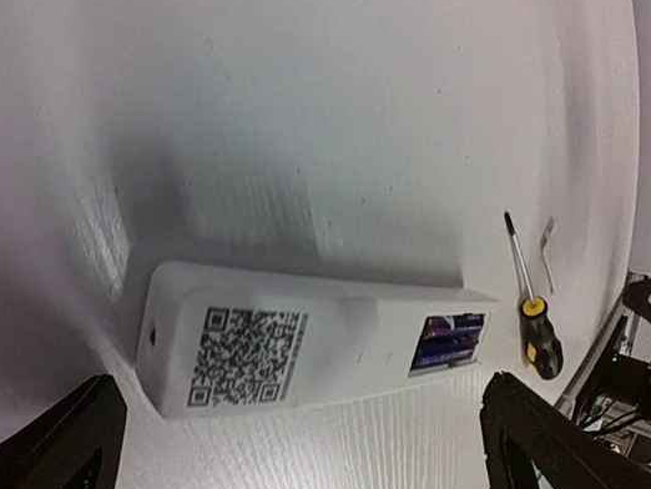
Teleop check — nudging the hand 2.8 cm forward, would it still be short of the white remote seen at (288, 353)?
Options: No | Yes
No
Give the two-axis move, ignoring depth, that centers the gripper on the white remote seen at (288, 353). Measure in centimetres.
left: 0.3 cm and up: 0.6 cm
